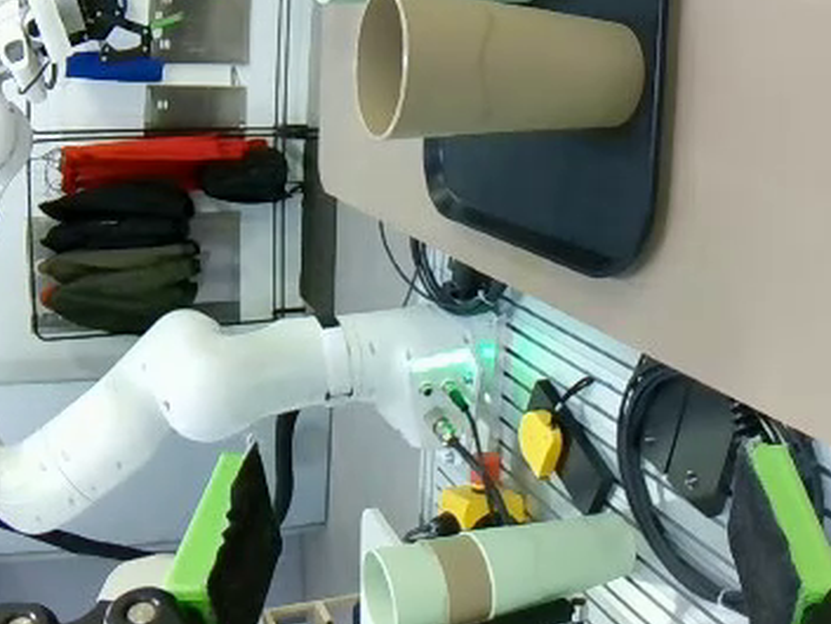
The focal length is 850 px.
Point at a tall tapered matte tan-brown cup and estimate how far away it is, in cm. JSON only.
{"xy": [446, 64], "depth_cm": 43.3}
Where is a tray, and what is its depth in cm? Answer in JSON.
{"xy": [573, 196], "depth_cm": 57.9}
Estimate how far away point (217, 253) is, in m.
4.37
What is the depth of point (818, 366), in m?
0.39
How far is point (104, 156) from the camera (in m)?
3.78
